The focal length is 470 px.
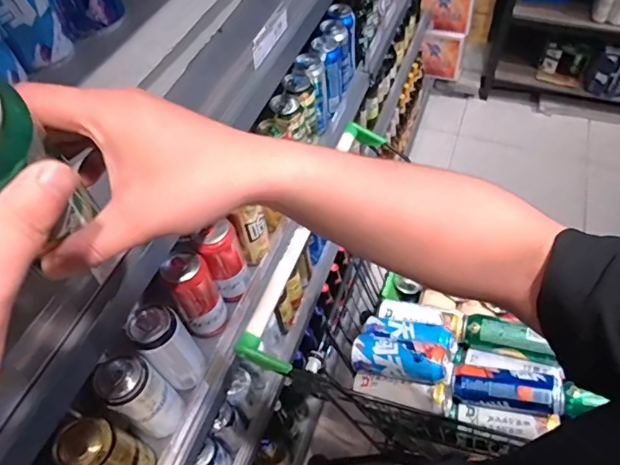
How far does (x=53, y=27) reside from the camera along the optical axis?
0.443 meters

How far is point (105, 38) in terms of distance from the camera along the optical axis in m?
0.494

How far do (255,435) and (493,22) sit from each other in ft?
7.955

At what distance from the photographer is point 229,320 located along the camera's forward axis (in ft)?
2.583

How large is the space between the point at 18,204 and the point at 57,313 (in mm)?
237

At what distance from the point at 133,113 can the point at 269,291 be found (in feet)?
1.705

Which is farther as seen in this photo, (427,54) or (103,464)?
(427,54)

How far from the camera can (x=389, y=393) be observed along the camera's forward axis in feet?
2.639

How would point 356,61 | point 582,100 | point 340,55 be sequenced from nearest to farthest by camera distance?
point 340,55 → point 356,61 → point 582,100

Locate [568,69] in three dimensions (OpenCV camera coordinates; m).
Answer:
(1.305, -0.821, 2.297)

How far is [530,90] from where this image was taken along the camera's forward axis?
2.417 meters

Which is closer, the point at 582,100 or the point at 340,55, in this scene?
the point at 340,55

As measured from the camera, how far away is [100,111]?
0.255 meters

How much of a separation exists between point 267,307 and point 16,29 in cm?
46.9

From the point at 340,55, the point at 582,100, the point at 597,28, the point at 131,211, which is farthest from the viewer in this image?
the point at 582,100

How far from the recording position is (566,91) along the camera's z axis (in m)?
2.349

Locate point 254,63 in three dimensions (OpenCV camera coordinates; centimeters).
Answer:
(-6.9, -21.3, 60.0)

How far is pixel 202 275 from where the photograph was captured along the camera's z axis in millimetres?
685

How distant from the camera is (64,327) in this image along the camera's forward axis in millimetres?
401

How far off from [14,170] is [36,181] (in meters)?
0.014

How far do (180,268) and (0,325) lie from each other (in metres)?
0.483

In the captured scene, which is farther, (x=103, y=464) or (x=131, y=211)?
(x=103, y=464)

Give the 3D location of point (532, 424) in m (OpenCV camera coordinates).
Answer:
(0.369, 0.319, 0.758)
